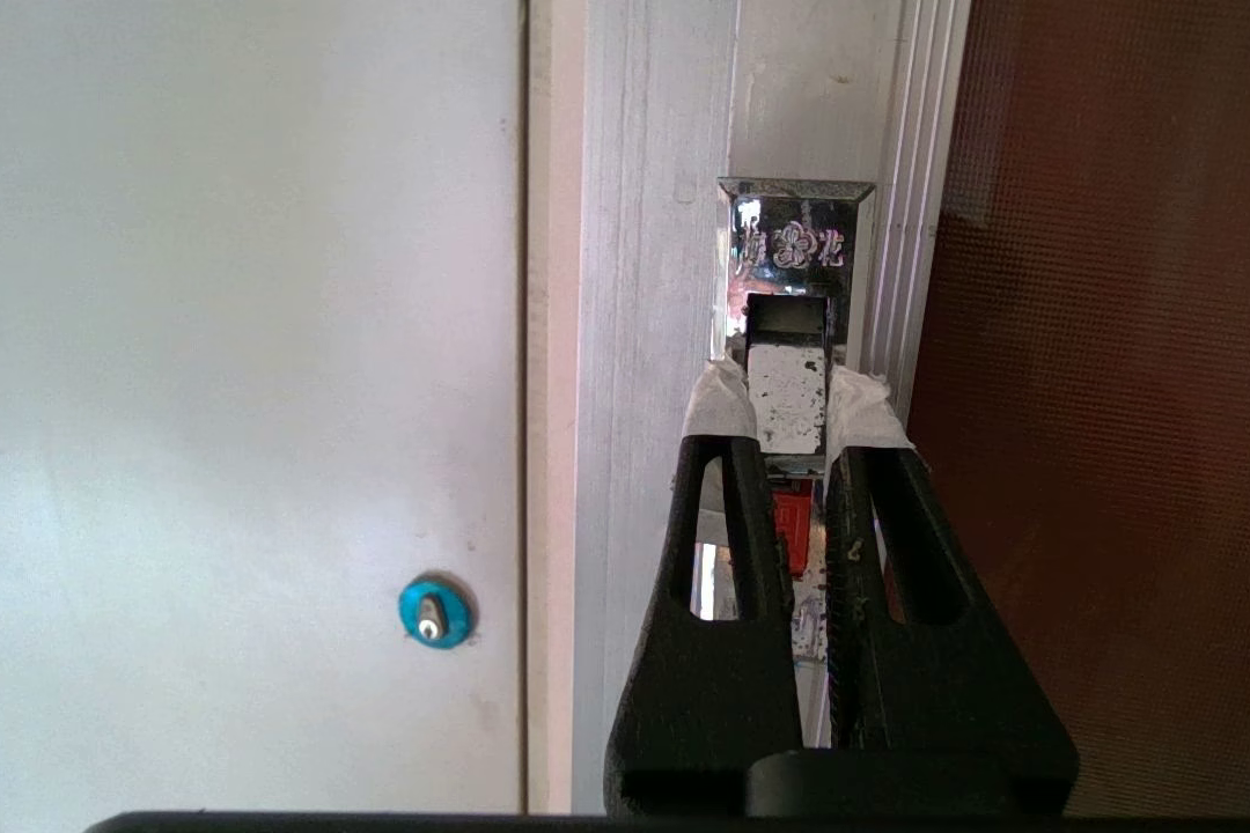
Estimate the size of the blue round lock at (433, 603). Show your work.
True span ~ 4.8 cm
Edges: (424, 575), (448, 648)
Span in pixels = sqrt((448 - 424)**2 + (648 - 575)**2) = 77 px
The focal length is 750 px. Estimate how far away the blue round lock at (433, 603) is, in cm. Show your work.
Depth = focal length * true span / span in pixels = 750 * 4.8 / 77 = 46.8 cm
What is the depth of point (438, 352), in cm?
39.3
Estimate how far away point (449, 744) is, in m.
0.472
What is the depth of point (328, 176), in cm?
37.5
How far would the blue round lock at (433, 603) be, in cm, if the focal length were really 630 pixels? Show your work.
Depth = focal length * true span / span in pixels = 630 * 4.8 / 77 = 39.3 cm
